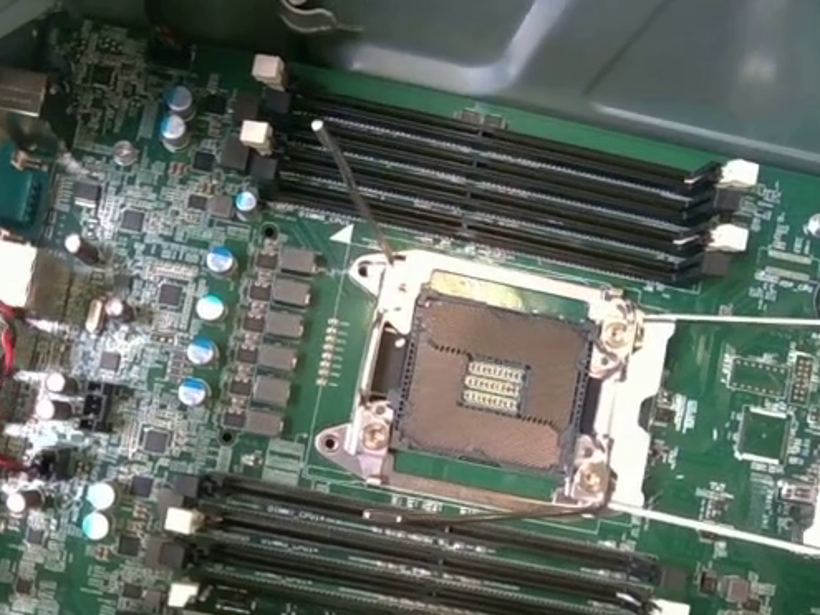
(1) Planning a pinch grasp on the CPU socket at (x=509, y=378): how wide is it?
Solution: 87 millimeters.
(2) From this vantage point, how far off is the CPU socket at (x=509, y=378)?
Solution: 211 millimeters.
(3) Distance of the motherboard from the lens?
Solution: 210 millimeters.
